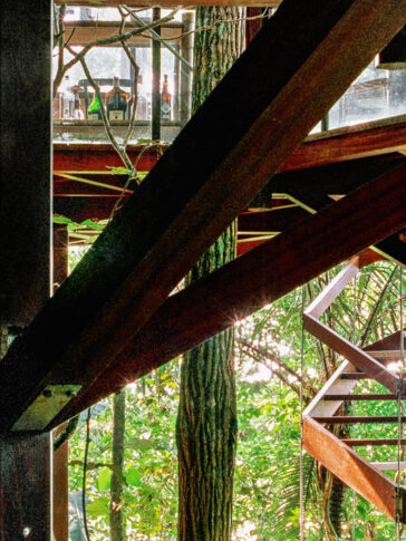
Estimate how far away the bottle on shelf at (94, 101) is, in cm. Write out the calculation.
Edges: (93, 86), (95, 120)
Actual size ≈ 25.5 cm
Apparent size = √((95 - 93)² + (120 - 86)²) = 34 px
Focal length ≈ 1010 px
Distance = focal length × actual size / apparent size = 1010 × 25.5 / 34 = 757.5 cm
